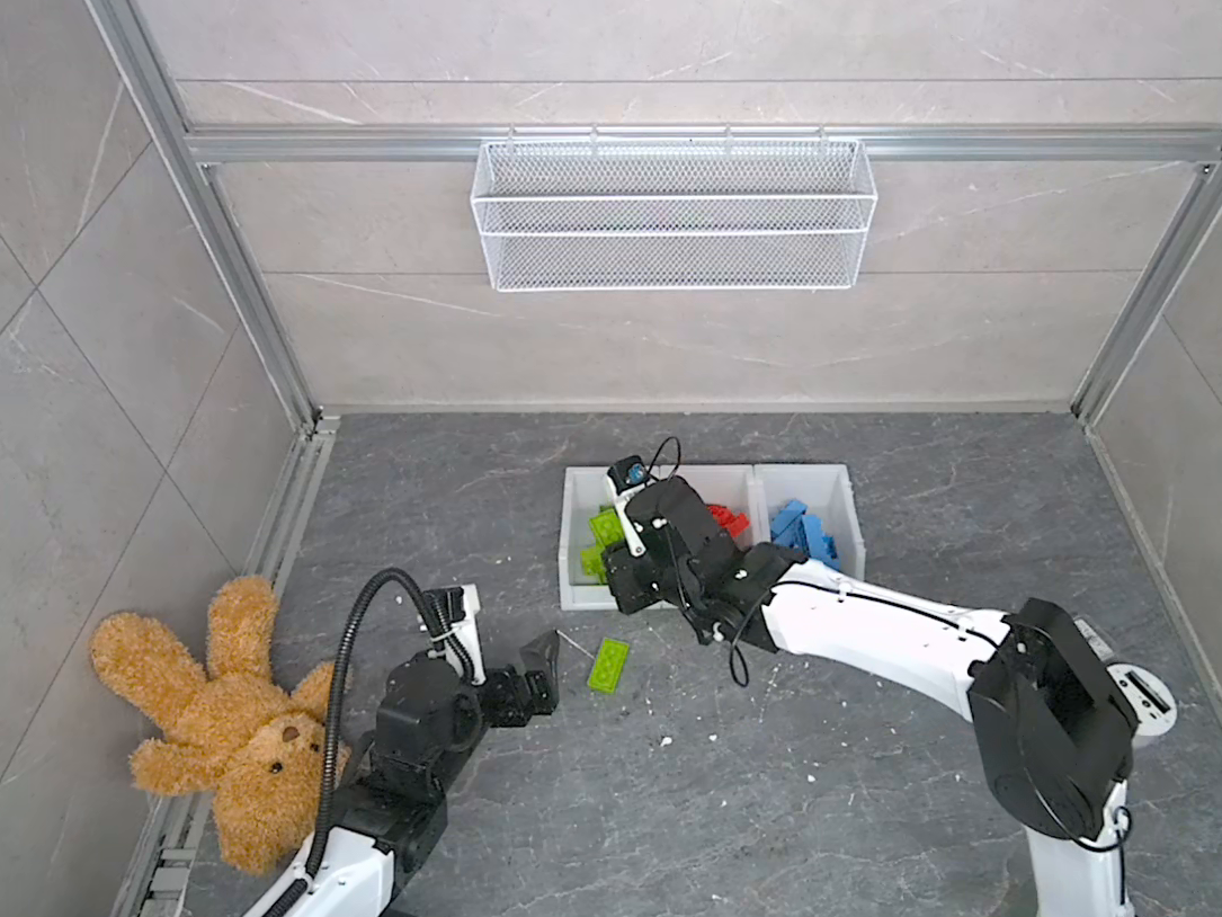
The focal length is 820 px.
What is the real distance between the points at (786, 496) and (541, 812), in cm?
49.3
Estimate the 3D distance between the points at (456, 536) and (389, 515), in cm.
10.6
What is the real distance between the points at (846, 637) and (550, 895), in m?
0.440
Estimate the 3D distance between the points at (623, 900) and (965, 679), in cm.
46.6
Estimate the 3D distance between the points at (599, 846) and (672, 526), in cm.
37.6
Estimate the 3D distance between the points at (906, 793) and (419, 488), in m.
0.729
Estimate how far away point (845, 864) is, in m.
0.827
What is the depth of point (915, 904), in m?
0.804
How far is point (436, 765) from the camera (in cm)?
67.3
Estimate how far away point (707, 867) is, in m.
0.827
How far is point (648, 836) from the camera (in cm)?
84.6
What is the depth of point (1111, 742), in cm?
52.4
